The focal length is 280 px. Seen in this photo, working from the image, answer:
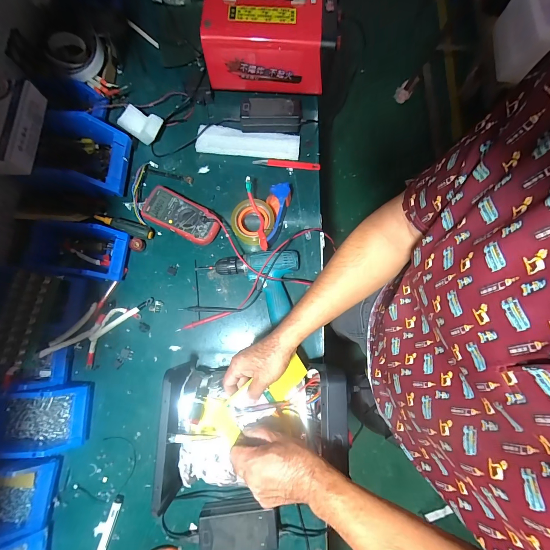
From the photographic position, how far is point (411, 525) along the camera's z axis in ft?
0.961

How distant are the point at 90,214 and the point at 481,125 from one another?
739mm

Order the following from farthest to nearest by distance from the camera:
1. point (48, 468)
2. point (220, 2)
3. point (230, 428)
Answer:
point (220, 2) > point (48, 468) > point (230, 428)

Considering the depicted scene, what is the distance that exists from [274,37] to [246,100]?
13.5 centimetres

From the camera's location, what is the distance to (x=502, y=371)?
7.35 inches

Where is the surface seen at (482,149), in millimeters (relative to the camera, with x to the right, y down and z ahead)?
(173, -105, 233)

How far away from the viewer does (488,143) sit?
9.00 inches

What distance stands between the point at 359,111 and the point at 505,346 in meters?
1.737

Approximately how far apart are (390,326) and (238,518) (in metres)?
0.489

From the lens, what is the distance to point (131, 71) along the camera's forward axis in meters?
0.735

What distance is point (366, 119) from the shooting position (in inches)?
64.56

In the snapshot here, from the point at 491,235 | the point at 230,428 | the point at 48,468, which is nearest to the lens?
the point at 491,235

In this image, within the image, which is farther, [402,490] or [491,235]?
[402,490]

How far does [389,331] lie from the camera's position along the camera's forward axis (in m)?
0.347

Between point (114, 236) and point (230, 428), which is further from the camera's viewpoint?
point (114, 236)

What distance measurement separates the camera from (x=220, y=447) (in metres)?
0.495

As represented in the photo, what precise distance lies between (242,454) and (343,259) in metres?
0.302

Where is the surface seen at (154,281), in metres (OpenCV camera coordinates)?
(-0.282, 0.015, 0.652)

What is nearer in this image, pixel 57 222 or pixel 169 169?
pixel 57 222

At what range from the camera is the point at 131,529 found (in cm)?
56.0

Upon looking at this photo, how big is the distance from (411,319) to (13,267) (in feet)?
2.271

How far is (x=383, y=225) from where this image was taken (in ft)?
1.197

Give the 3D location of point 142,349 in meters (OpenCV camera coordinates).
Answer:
(-0.296, 0.167, 0.626)
